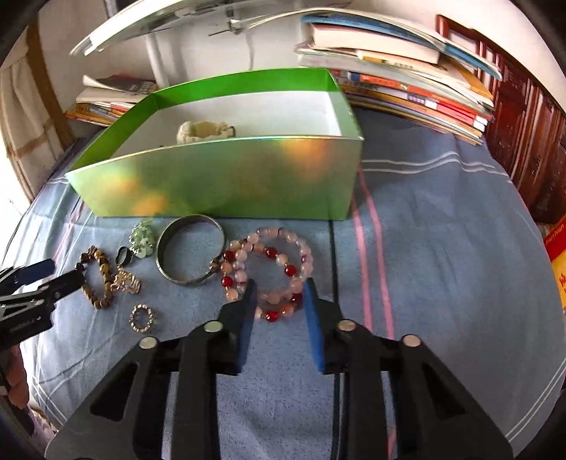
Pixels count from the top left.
The z-distance from the camera to point 284,61 is 41 centimeters.
In camera coordinates, point 336,289 has a depth of 13 centimeters.
Measured from the camera, point 216,224 is 17 centimeters away.
